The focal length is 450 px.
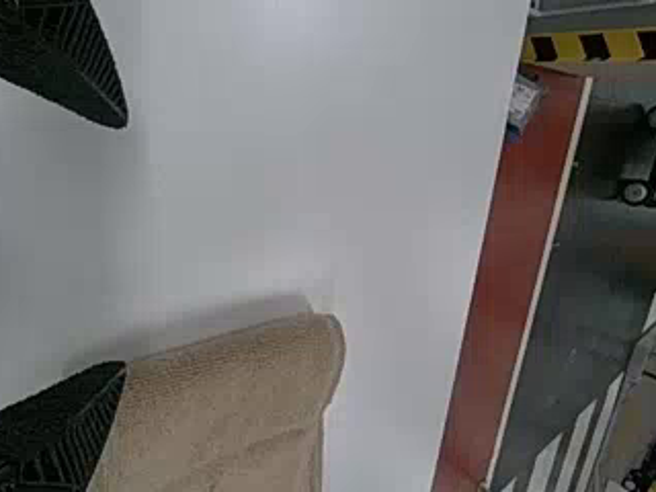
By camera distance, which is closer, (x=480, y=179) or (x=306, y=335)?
(x=306, y=335)

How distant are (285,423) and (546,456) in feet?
15.42

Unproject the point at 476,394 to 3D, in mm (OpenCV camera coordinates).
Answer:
(891, 897, 2717)

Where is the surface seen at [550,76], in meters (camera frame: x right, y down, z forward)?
(1.102, -0.842, 2.247)

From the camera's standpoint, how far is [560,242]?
295.7 centimetres

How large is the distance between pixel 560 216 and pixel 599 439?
4.07m

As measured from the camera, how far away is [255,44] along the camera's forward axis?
0.799 ft

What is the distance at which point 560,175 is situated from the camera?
2667 millimetres

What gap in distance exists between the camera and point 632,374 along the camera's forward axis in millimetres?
5617

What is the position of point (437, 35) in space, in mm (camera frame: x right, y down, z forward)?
(84, -162, 343)

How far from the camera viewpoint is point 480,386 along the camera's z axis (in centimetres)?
273.1

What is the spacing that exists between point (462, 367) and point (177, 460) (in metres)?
2.44

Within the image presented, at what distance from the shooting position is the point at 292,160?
0.28 meters

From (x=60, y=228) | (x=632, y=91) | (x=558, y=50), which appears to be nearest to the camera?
(x=60, y=228)

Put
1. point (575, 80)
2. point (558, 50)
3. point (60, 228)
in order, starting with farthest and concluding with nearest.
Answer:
point (575, 80) → point (558, 50) → point (60, 228)

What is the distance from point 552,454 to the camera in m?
4.26

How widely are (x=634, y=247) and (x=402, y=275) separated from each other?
4.75 m

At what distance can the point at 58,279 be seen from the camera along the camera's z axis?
0.21 m

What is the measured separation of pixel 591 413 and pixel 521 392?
236.0 centimetres

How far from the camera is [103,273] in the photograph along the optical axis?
0.22m

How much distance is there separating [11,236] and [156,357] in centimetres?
10.3

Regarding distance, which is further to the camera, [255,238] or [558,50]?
[558,50]

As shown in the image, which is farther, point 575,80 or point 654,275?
point 654,275
